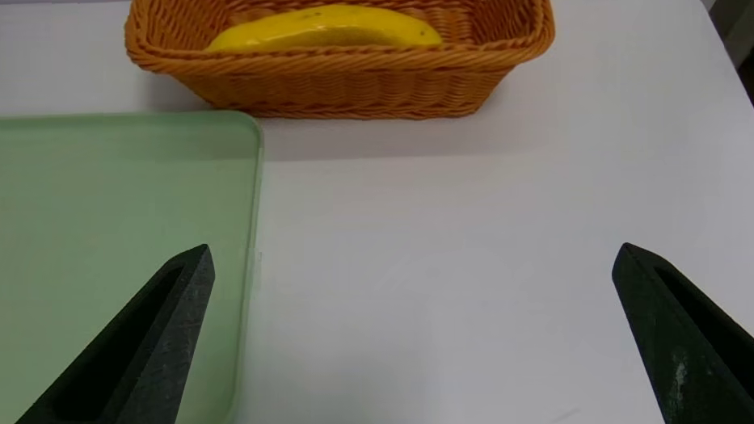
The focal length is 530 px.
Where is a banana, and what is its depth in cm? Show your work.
Pixel: (327, 24)
Edges: (224, 31), (427, 23)
Size in the image = sqrt((427 - 224)**2 + (31 - 23)**2) = 203 px
Actual size ~ 16.0 cm
Depth = focal length * actual size / size in the image = 530 * 16.0 / 203 = 41.8 cm
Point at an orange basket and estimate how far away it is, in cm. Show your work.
Pixel: (334, 81)
Edges: (128, 54), (539, 54)
Size in the image = 539 - 128 = 411 px
Actual size ~ 27.3 cm
Depth = focal length * actual size / size in the image = 530 * 27.3 / 411 = 35.2 cm
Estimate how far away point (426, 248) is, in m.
0.375
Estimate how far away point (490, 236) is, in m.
0.379
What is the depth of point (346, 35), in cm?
41.5
